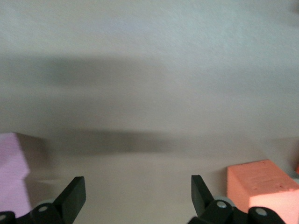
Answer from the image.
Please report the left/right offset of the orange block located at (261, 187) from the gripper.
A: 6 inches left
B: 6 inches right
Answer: B
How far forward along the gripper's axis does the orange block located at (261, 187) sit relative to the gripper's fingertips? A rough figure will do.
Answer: 2 inches.
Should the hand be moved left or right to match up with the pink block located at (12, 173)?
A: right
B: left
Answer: B
